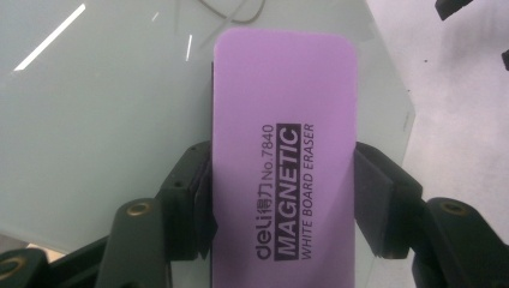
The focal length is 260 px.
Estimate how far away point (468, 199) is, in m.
0.207
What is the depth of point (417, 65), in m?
0.293
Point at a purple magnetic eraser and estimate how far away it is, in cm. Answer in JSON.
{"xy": [285, 72], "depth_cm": 8.4}
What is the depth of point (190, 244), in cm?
6.6
